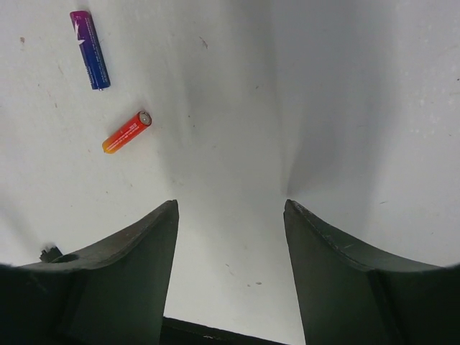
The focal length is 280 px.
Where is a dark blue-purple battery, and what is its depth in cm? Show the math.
Pixel: (82, 21)
Edge pixels: (81, 52), (99, 46)
Apparent size = sqrt((99 - 81)^2 + (52 - 46)^2) = 19 px
Real size: about 1.1 cm
Depth = focal length * real size / apparent size = 280 * 1.1 / 19 = 16.2 cm
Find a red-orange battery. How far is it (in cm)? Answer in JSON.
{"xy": [141, 120], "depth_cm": 16.8}
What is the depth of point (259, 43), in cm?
13.0
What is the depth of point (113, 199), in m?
0.22
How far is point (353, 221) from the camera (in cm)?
14.5
